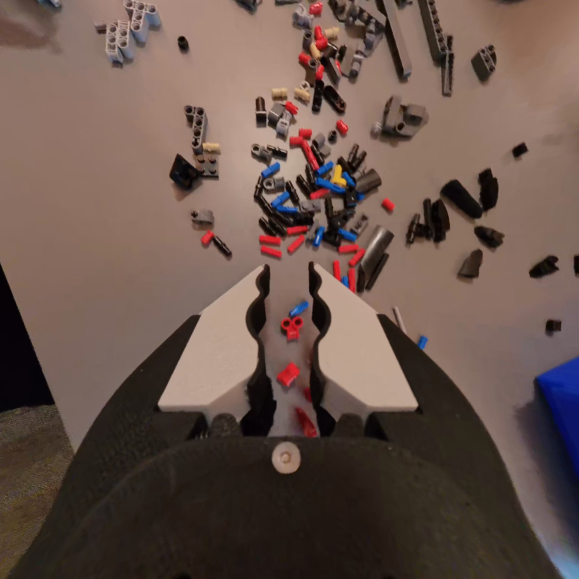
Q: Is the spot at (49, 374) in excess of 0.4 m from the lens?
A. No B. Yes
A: A
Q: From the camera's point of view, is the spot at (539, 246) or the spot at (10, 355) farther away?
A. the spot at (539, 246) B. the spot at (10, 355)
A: B
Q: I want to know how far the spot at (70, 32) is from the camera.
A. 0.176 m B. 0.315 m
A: A
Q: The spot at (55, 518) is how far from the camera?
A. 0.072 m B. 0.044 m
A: B
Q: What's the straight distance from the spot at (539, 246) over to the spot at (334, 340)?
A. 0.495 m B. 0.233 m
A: B
